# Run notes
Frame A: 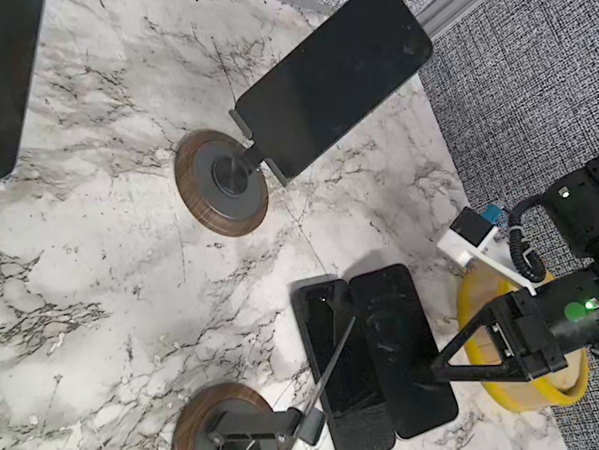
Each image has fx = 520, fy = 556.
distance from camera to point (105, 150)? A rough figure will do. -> ~375 mm.
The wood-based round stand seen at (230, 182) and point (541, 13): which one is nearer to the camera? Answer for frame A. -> The wood-based round stand seen at (230, 182).
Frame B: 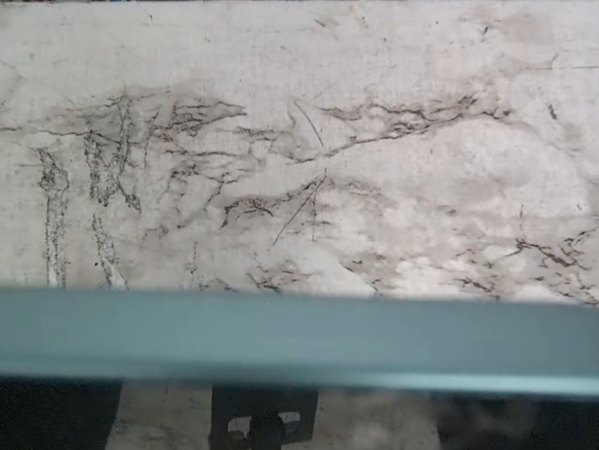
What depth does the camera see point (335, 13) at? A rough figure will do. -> ~282 mm.
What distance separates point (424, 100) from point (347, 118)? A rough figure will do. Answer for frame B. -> ~41 mm.
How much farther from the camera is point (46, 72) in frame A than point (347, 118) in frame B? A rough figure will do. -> 98 mm.
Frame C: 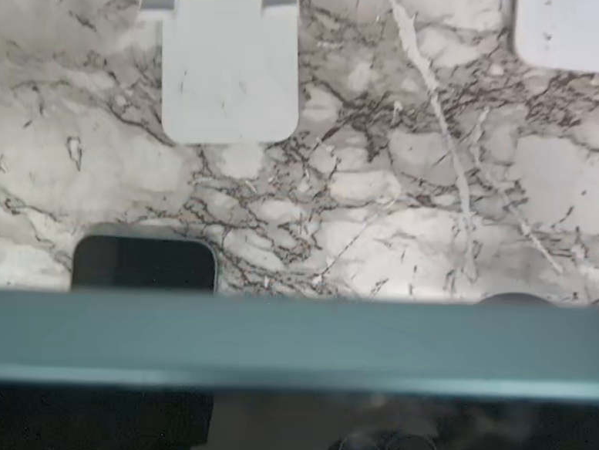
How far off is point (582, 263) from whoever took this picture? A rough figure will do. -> ~248 mm.
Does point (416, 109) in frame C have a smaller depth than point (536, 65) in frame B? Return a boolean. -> True
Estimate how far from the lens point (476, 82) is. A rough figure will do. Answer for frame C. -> ~249 mm.
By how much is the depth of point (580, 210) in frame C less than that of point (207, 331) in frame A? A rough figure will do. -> 131 mm.
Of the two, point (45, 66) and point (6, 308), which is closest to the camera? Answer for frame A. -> Point (6, 308).
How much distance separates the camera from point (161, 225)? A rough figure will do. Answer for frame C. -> ~245 mm.
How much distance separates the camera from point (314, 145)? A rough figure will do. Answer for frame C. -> ~247 mm.
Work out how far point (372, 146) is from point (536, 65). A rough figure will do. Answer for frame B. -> ~100 mm.
